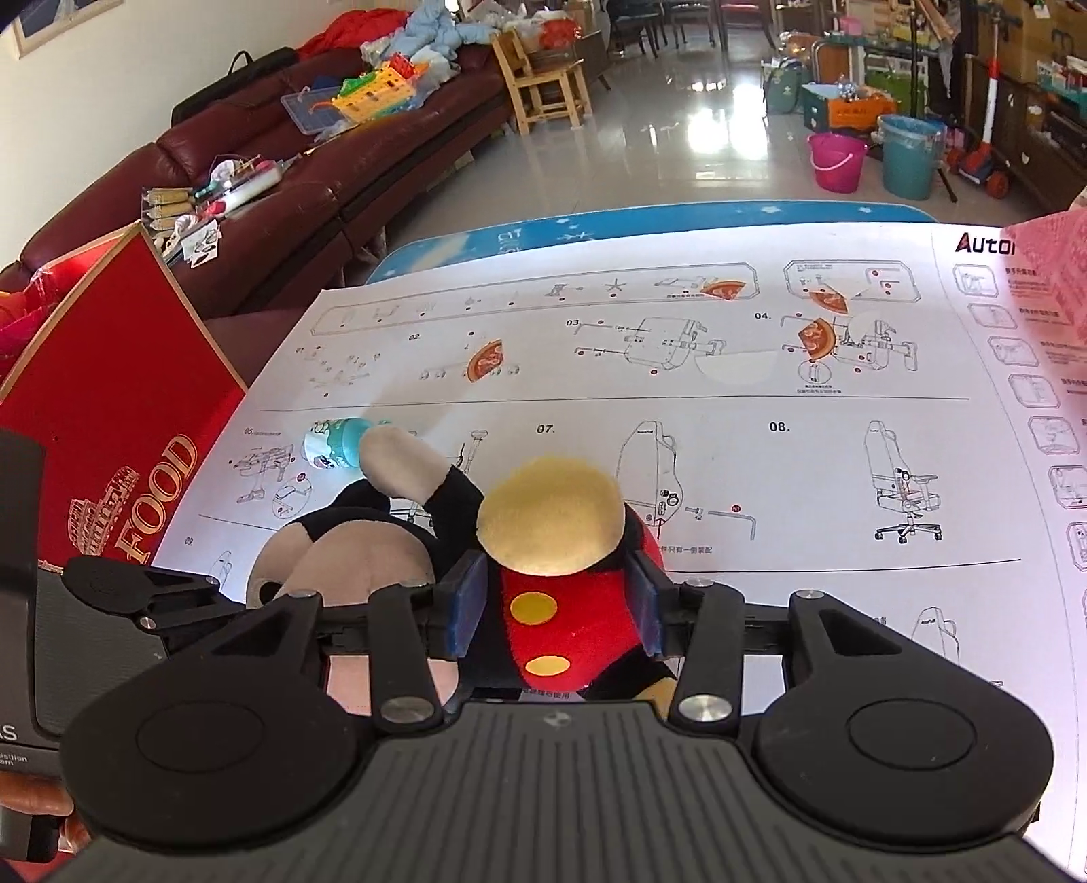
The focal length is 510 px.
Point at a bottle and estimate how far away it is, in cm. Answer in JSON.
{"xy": [330, 445], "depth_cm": 29.8}
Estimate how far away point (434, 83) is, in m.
1.74
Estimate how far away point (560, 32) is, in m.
2.16
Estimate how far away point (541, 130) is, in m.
2.36
